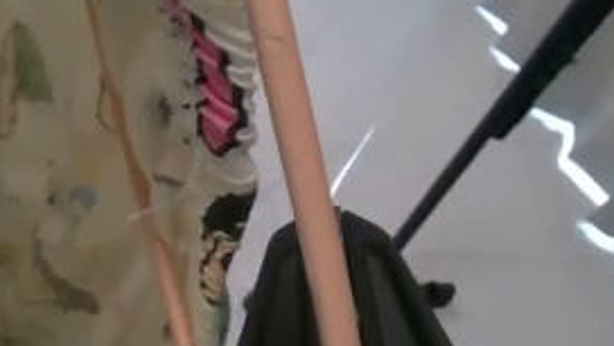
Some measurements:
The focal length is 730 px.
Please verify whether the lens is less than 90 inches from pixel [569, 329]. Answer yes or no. Yes.
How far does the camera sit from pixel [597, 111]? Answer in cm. The depth is 153.2 centimetres.
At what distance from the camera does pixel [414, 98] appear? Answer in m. 1.697 metres from the camera.
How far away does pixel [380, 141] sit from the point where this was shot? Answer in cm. I'd estimate 157.2 centimetres.
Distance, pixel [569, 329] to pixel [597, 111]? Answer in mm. It comes to 445 millimetres.
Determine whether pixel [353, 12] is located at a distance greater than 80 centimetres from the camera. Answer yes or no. Yes.
